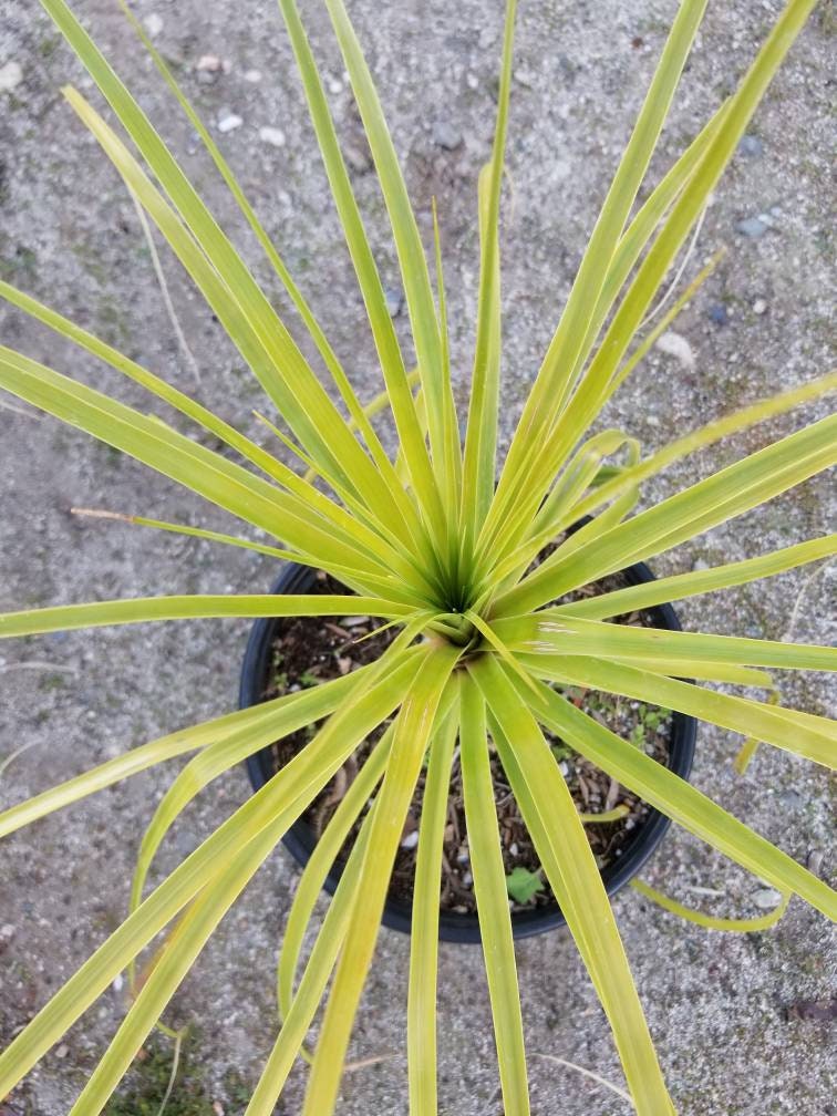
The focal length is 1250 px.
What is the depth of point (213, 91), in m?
0.731
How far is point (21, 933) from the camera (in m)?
0.690
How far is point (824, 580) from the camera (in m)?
0.703
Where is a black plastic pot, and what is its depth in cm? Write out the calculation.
Position in the image: (460, 921)
Opposite edges: (239, 703), (661, 837)
Apparent size = √((661 − 239)² + (837 − 703)²) = 443 px
Real size ≈ 21.0 cm
Distance from the camera = focal length × real size ÷ apparent size = 1250 × 21.0 ÷ 443 = 59.3 cm
